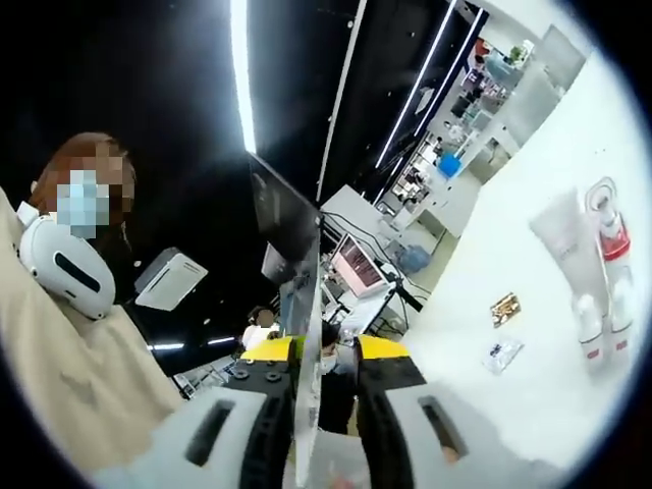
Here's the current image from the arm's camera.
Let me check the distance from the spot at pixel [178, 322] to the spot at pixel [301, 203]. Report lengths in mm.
It's about 4404 mm.
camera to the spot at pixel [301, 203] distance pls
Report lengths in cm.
Around 59.7 cm.
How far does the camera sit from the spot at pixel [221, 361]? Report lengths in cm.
It's about 460.5 cm away.
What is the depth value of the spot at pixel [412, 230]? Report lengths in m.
Roughly 3.612 m.
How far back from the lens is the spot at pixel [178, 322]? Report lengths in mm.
Maybe 3426 mm.
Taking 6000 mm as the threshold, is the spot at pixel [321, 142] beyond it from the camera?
No.
